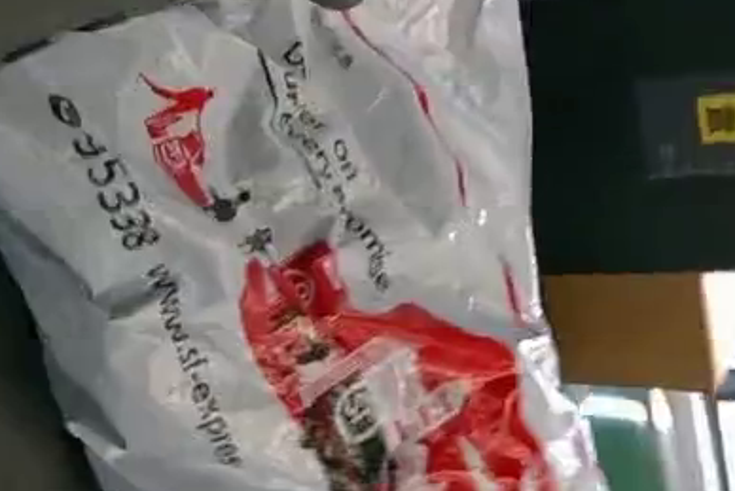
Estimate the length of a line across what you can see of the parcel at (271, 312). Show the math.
Physical size ≈ 12.5 cm
Endpoints: (46, 355), (535, 262)
Size in pixels = √((535 − 46)² + (355 − 262)²) = 498 px
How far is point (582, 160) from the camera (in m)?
0.362
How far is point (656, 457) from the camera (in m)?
0.825
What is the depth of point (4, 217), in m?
0.141
